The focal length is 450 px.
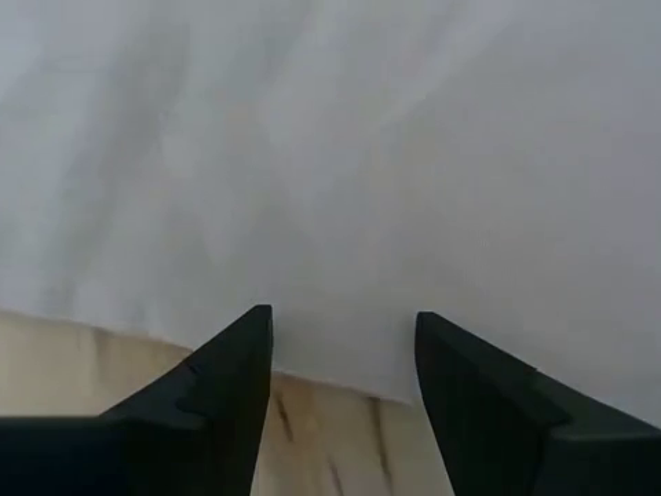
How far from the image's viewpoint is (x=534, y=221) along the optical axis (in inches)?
4.82

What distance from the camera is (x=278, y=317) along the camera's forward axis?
11.8 centimetres

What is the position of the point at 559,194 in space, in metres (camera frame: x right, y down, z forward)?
(0.062, -0.014, 0.123)

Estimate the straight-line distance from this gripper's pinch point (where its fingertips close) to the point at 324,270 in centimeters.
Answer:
1.7

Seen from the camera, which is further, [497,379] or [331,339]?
[331,339]

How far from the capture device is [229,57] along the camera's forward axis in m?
0.12

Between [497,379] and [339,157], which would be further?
[339,157]

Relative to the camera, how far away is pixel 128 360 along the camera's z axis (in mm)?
115

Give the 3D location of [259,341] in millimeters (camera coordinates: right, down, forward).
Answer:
(-14, 18, 84)

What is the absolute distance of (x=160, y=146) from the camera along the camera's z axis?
121 millimetres

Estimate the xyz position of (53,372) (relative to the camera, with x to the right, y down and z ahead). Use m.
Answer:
(-0.075, 0.034, 0.114)

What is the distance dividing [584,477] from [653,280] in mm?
90

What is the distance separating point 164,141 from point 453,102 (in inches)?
3.17

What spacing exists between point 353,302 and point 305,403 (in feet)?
0.10

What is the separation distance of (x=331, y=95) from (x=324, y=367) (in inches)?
2.90

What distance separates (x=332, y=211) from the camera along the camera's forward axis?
12.1cm

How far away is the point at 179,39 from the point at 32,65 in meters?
0.04

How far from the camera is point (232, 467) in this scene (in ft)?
0.22

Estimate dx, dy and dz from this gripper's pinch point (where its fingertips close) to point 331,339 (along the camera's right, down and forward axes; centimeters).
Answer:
(-0.4, 0.5, 0.8)

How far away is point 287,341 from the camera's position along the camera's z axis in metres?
0.12

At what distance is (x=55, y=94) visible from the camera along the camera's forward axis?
4.76 inches

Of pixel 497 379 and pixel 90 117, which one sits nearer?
pixel 497 379

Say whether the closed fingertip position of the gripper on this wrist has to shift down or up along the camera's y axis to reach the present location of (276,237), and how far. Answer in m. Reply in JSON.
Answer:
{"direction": "up", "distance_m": 0.022}

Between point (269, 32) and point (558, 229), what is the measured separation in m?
0.10

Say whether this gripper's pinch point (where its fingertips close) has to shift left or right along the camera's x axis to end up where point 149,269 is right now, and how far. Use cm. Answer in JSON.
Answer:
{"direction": "left", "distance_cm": 5.3}
